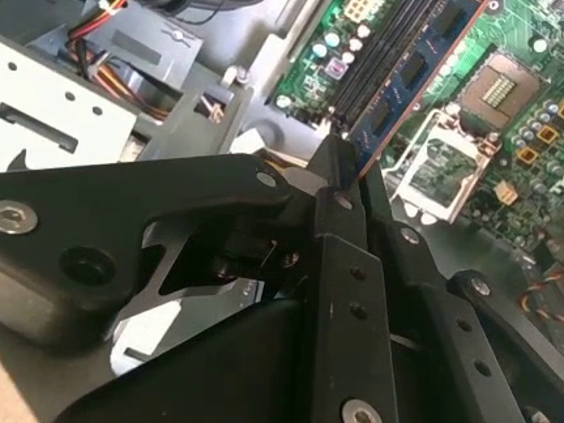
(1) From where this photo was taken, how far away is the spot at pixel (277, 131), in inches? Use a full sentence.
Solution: From the viewpoint of this photo, the spot at pixel (277, 131) is 14.0 in away.
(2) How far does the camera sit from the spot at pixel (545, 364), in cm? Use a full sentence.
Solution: The camera sees the spot at pixel (545, 364) at a depth of 9.5 cm.
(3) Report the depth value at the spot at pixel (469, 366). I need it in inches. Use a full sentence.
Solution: The depth of the spot at pixel (469, 366) is 3.1 in.
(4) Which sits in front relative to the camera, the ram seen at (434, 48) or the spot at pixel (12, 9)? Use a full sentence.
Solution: Between the spot at pixel (12, 9) and the ram seen at (434, 48), the nearer to the camera turns out to be the ram seen at (434, 48).
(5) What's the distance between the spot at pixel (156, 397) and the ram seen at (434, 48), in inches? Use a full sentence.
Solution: The spot at pixel (156, 397) and the ram seen at (434, 48) are 4.3 in apart.
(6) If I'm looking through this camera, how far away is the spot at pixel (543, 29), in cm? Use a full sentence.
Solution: The range from the camera to the spot at pixel (543, 29) is 28.8 cm.
